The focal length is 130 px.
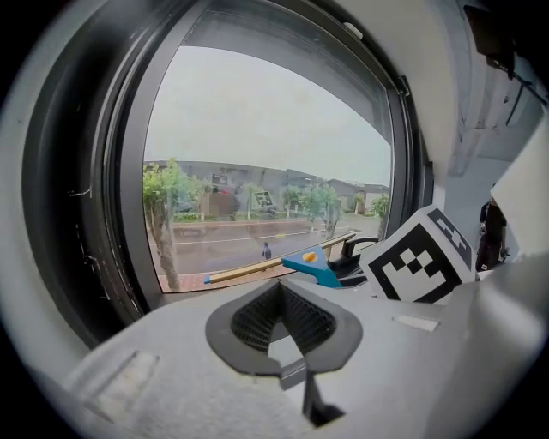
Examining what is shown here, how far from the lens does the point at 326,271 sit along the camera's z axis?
180 millimetres

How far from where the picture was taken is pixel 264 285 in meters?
0.09

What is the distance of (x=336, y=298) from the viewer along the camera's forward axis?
0.07 meters

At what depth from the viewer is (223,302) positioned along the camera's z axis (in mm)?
68

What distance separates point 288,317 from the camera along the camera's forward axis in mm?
88

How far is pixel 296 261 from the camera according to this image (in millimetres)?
200
